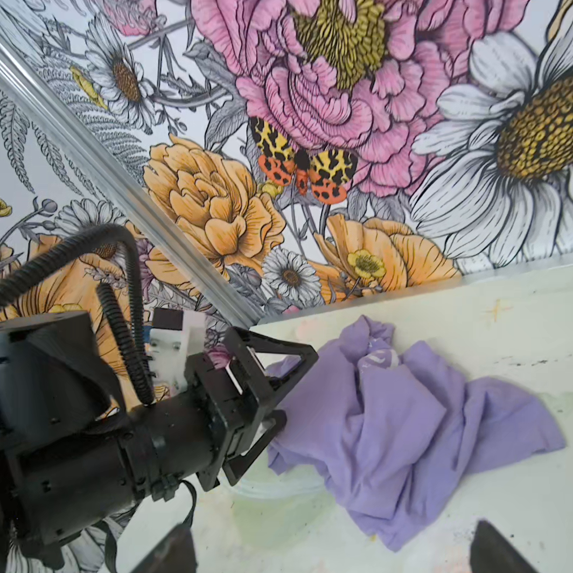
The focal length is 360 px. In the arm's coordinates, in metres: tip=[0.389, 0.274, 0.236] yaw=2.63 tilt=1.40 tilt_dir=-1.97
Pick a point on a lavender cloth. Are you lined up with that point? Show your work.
Lavender cloth: pixel (393, 426)
Going straight down, the gripper lands: below the image
Gap right in the image ≈ -0.044 m
Gap up in the image ≈ 0.168 m
Image right, in the arm's axes = (cos(yaw), sin(yaw)) = (cos(2.63), sin(2.63)) = (-0.872, 0.490)
Image up, in the arm's axes = (-sin(yaw), cos(yaw)) = (-0.490, -0.872)
Move = gap right × image right + gap up × image up = -0.044 × (-0.872, 0.490) + 0.168 × (-0.490, -0.872) = (-0.044, -0.168) m
New position = tip + move = (0.389, 0.274) + (-0.044, -0.168) = (0.345, 0.106) m
Length of the move = √((-0.044)² + (-0.168)²) = 0.174 m
Lined up (within 0.02 m)? 0.174 ≥ 0.02, so no
